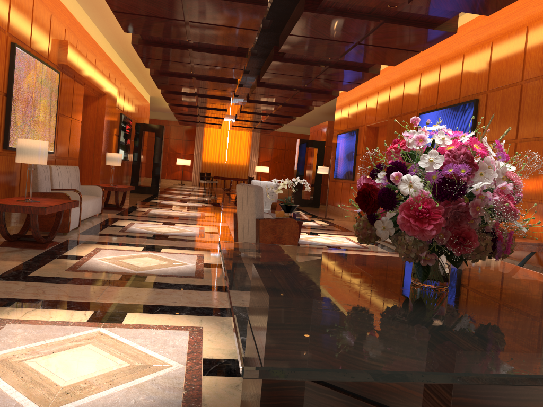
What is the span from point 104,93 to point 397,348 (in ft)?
38.5

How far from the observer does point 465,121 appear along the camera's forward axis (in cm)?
765

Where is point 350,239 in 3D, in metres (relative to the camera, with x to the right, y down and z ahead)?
(1.51, 1.05, 8.95)

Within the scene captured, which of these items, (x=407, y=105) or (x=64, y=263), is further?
(x=407, y=105)

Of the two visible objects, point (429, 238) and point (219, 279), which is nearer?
point (429, 238)

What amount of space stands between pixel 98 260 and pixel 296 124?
23.4 m

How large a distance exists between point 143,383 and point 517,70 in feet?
20.9

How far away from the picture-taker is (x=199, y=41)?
806 centimetres

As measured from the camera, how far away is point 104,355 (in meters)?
2.69

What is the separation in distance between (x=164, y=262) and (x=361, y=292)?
13.5ft

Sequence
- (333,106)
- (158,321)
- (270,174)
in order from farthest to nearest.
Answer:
(270,174) > (333,106) > (158,321)

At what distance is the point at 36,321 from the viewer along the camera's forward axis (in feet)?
10.3

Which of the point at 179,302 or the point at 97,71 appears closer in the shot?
the point at 179,302

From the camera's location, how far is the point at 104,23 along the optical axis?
10641mm

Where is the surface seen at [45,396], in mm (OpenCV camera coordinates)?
(-1050, 982, 2182)

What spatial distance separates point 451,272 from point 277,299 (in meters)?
1.09

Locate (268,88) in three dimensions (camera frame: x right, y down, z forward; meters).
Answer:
(-0.09, -2.46, 12.02)

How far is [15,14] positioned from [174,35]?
2.38m

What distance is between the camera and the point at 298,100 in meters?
13.5

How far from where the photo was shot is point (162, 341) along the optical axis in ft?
9.81

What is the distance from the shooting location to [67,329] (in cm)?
304

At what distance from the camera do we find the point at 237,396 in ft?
7.70

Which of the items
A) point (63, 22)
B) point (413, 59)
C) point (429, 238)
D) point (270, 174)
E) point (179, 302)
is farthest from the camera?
point (270, 174)
